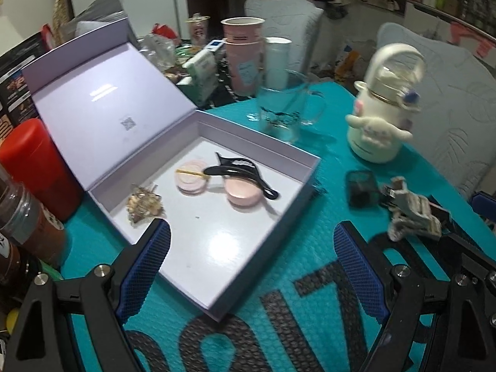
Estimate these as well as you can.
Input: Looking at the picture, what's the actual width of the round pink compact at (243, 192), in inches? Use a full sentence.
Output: The real-world width of the round pink compact at (243, 192) is close to 1.8 inches.
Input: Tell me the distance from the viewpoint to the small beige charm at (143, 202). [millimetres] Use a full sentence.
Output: The small beige charm at (143, 202) appears at a camera distance of 287 millimetres.
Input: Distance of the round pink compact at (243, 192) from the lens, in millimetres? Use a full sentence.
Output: The estimated depth of the round pink compact at (243, 192) from the camera is 298 millimetres.
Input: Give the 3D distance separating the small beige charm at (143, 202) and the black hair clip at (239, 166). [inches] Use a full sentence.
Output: Measured point to point, the small beige charm at (143, 202) and the black hair clip at (239, 166) are 5.5 inches apart.
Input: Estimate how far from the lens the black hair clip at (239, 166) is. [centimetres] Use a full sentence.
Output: The z-distance from the camera to the black hair clip at (239, 166) is 31.3 centimetres.
